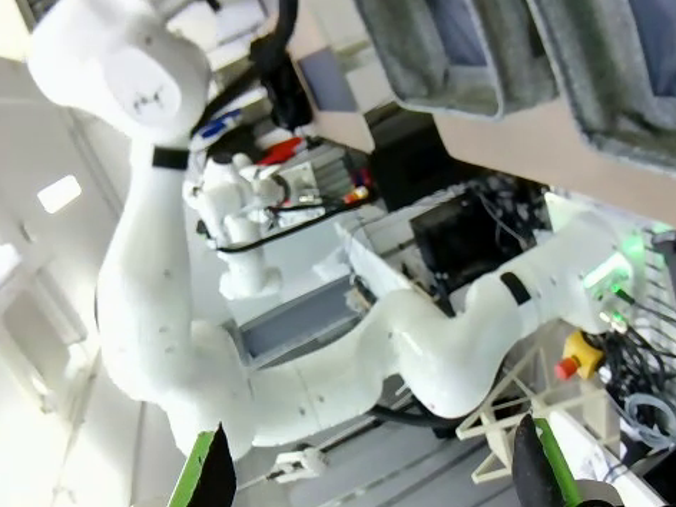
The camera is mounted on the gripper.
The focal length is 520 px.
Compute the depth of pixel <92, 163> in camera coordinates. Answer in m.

5.312 metres

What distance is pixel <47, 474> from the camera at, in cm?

199.0 centimetres

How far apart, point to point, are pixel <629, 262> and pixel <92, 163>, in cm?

565.0 centimetres

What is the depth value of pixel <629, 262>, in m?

0.718 metres

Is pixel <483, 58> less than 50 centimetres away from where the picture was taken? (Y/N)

N

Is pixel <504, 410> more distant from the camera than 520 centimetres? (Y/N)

N

